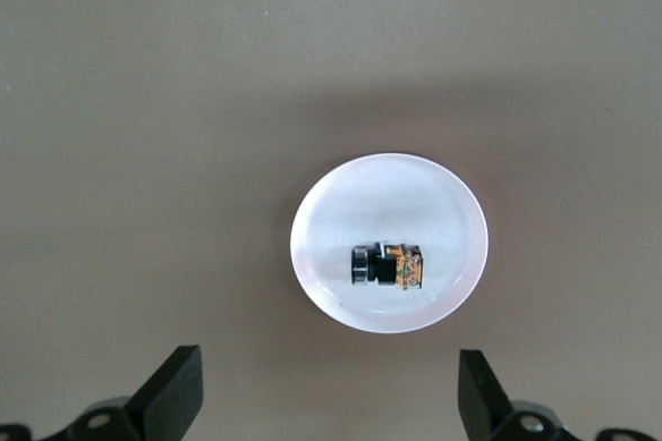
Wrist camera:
Depth aside, aligning with the small pinkish-white plate seen at [383, 200] needs a move of 1.3 inches right and 1.2 inches up.
The orange switch seen at [385, 266] is located 9.5 inches from the end effector's fingertips.
Along the gripper's pointing direction, the small pinkish-white plate seen at [383, 200] lies ahead of the fingertips by 10.0 inches.
